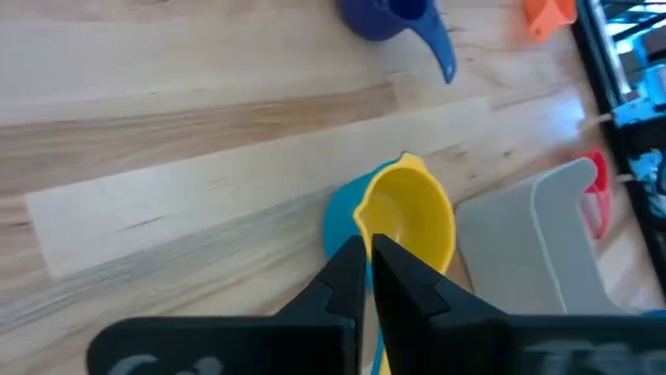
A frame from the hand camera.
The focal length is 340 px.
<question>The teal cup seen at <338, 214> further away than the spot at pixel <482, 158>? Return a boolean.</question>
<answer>false</answer>
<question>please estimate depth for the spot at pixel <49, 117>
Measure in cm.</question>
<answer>about 17.1 cm</answer>
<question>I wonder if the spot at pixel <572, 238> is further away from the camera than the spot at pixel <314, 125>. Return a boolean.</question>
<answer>true</answer>
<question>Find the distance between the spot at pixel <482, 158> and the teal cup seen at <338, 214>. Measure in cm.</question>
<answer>about 21.7 cm</answer>
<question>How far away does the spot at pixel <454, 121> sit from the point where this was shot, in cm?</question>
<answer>about 35.1 cm</answer>
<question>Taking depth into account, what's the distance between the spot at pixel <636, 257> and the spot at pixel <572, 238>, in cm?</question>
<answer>about 30.9 cm</answer>
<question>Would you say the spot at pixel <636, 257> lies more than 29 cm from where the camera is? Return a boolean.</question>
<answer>true</answer>
